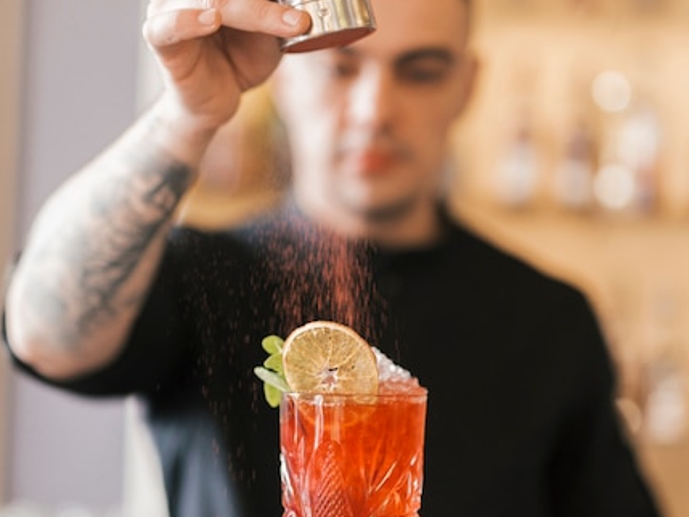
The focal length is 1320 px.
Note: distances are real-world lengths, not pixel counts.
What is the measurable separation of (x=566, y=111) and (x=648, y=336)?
0.65 meters

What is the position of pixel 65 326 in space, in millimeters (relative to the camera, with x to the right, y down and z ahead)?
(-310, 76, 1465)

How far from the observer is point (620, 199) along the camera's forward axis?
11.7 ft

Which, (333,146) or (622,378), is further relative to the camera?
(622,378)

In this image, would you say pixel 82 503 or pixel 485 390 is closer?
pixel 485 390

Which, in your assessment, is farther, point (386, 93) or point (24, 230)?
point (24, 230)

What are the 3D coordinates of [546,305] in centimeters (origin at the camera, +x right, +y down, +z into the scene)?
(28, 7, 183)

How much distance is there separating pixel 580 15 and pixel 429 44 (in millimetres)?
2280

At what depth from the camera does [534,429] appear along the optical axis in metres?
1.63

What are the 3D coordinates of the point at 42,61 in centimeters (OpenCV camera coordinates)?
(-77, -50, 338)

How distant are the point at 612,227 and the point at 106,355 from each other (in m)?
2.33

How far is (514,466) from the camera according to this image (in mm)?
1527

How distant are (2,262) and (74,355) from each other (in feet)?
6.40

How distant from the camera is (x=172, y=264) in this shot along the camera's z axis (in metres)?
1.40

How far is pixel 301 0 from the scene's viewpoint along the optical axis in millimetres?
878

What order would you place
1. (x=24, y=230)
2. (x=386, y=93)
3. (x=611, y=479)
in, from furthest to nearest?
(x=24, y=230) > (x=611, y=479) > (x=386, y=93)

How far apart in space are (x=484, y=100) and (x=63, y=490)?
151 cm

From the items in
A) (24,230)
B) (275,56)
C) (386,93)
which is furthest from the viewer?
(24,230)

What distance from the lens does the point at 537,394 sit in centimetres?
167

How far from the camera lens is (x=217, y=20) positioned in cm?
95

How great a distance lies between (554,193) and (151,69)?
1.13 meters

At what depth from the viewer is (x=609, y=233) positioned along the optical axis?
3607mm

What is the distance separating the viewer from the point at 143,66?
3.37 m
